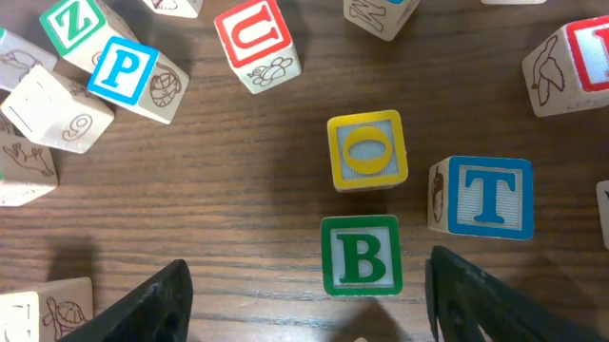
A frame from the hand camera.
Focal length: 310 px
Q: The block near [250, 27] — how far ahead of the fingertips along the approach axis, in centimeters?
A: Approx. 8.2 centimeters
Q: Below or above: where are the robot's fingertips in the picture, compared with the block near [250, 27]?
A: Below
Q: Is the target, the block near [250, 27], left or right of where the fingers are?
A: Left
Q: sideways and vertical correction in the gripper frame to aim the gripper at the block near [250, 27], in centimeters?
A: Left by 2.4 centimeters / up by 7.2 centimeters
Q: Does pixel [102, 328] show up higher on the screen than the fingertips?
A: No
